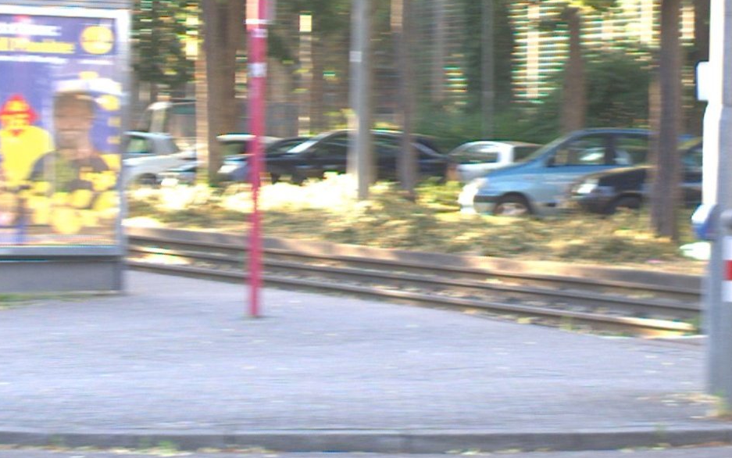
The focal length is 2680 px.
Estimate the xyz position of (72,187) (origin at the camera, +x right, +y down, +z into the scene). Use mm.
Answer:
(-2219, -308, 20166)

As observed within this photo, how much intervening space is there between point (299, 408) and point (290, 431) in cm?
118

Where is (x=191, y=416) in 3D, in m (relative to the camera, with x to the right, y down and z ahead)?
(-0.83, 0.89, 12.73)

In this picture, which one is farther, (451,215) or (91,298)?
(451,215)

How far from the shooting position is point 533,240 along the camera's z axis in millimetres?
30119

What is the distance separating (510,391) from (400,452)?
2549mm

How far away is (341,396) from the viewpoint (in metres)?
13.9

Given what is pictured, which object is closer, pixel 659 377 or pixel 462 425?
pixel 462 425

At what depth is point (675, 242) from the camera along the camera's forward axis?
29.4m

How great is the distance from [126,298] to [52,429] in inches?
317

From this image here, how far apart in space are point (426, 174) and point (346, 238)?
2557mm

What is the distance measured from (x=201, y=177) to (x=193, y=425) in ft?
103

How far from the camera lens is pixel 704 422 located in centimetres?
1279

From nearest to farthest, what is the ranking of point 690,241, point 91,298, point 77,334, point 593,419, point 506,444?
point 506,444, point 593,419, point 77,334, point 91,298, point 690,241

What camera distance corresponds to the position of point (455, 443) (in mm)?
11952

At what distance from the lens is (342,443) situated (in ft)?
39.0

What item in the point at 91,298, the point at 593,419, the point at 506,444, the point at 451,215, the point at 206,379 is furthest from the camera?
the point at 451,215

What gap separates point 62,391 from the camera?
555 inches

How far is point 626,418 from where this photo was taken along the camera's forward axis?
1297 centimetres

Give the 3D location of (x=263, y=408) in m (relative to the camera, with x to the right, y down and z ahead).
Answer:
(-0.51, 0.88, 13.30)

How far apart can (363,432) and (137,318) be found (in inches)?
260

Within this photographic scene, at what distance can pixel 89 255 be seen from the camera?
20.3m

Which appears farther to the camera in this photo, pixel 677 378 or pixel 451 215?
pixel 451 215
